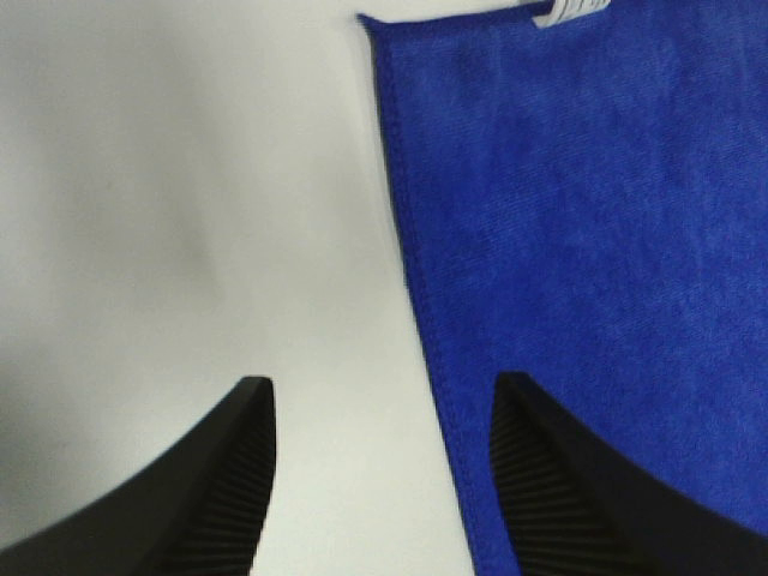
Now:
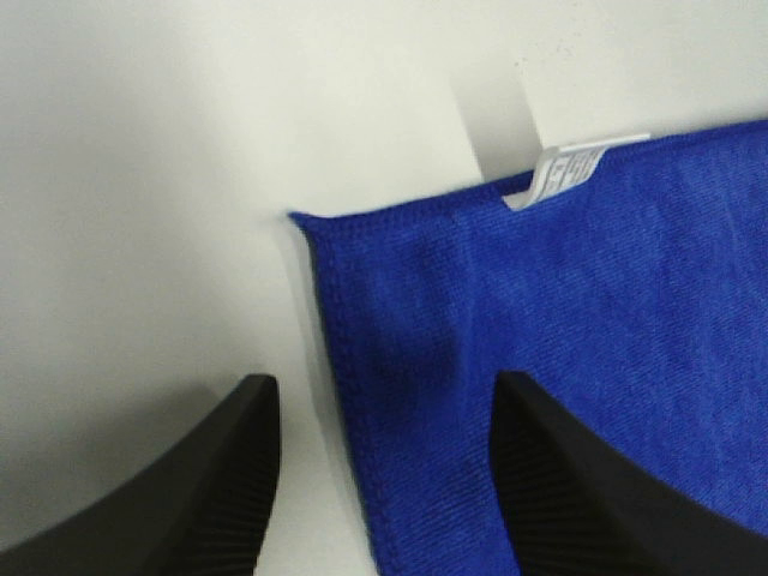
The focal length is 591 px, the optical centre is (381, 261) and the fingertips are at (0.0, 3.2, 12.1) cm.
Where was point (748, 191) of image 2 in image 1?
[765, 38]
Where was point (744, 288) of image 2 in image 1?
[746, 125]
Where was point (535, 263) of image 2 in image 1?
[556, 80]
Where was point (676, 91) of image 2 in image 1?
out of view
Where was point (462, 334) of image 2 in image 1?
[487, 127]
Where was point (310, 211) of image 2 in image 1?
[373, 15]
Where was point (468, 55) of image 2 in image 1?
out of view
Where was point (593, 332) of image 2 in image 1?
[599, 144]
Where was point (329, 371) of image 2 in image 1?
[382, 145]
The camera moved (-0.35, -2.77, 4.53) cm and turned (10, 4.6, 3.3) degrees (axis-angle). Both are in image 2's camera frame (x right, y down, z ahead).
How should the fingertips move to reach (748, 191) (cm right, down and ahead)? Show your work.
In image 1: (765, 38)
Lens distortion: small
Without the rotation = (765, 38) rotated by (-10, -4.6, -3.3) degrees = (675, 139)
Disparity in x = 675 - 748 = -73 px
Pixels from centre = 675 - 381 = 294 px
Depth = (focal length * move right - pixels from centre * move ahead) / disparity = (591 * (-0.35) - 294 * 4.53) / (-73) = (-206.85 - 1331.82) / (-73) = -1538.67 / (-73) = 21.1 cm
Right of the camera ≈ 12.9 cm
Down from the camera ≈ -2.5 cm
From the fingertips = (right, down, depth) - fingertips = (12.9, -2.5, 21.1) - (0.0, 3.2, 12.1) = (12.9, -5.7, 9.0) cm
Between the fingers? no
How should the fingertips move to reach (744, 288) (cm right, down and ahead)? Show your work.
In image 1: (746, 125)
Lens distortion: small
Without the rotation = (746, 125) rotated by (-10, -4.6, -3.3) degrees = (670, 216)
Disparity in x = 670 - 744 = -74 px
Pixels from centre = 670 - 381 = 289 px
Depth = (focal length * move right - pixels from centre * move ahead) / disparity = (591 * (-0.35) - 289 * 4.53) / (-74) = (-206.85 - 1309.17) / (-74) = -1516.02 / (-74) = 20.5 cm
Right of the camera ≈ 12.4 cm
Down from the camera ≈ 0.9 cm
From the fingertips = (right, down, depth) - fingertips = (12.4, 0.9, 20.5) - (0.0, 3.2, 12.1) = (12.4, -2.3, 8.4) cm
Between the fingers? no
